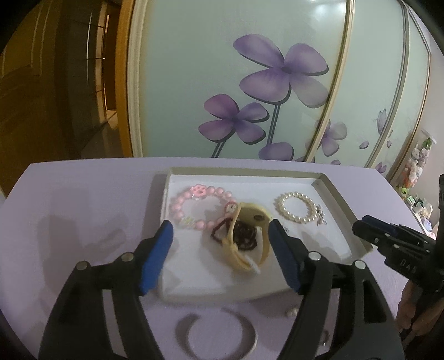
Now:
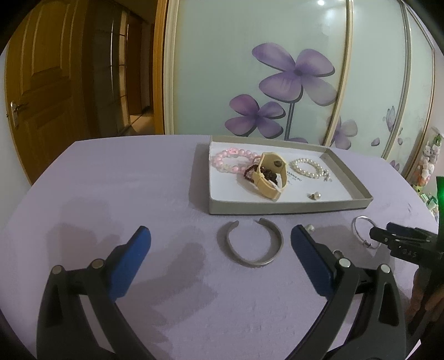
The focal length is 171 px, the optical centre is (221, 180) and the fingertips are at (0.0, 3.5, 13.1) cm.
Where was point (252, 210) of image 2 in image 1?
[218, 300]
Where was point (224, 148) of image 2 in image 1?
[188, 182]
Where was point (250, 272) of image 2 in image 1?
out of view
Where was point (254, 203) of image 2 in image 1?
[221, 293]
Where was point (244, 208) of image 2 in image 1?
[208, 299]
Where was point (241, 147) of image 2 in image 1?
[210, 182]
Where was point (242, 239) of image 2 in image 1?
[207, 336]
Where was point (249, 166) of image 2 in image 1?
[219, 221]
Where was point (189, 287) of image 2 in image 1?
out of view
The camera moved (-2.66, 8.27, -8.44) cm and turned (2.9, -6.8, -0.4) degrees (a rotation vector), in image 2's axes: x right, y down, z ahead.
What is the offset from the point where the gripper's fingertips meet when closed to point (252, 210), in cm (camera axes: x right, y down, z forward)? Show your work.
In image 1: (218, 300)
Lens distortion: too large to triangulate
Depth by eye ≈ 20.6 cm
Right of the camera = (x - centre x) · depth / focal length = (252 - 221) · 20.6 / 171 = 3.7 cm
Down from the camera = (y - centre y) · depth / focal length = (210 - 180) · 20.6 / 171 = 3.6 cm
From the fingertips = (right, down, depth) - fingertips = (3.7, 3.6, 20.6) - (0.0, 3.5, 13.1) = (3.7, 0.1, 7.5) cm
Is that point where the fingertips would close? no
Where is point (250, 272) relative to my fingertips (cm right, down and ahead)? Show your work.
In image 1: out of view, so can't triangulate
Depth by eye ≈ 15.4 cm
Right of the camera ≈ 3.0 cm
Down from the camera ≈ 9.3 cm
From the fingertips = (right, down, depth) - fingertips = (3.0, 9.3, 15.4) - (0.0, 3.5, 13.1) = (3.0, 5.8, 2.3) cm
Is that point where the fingertips would close? no
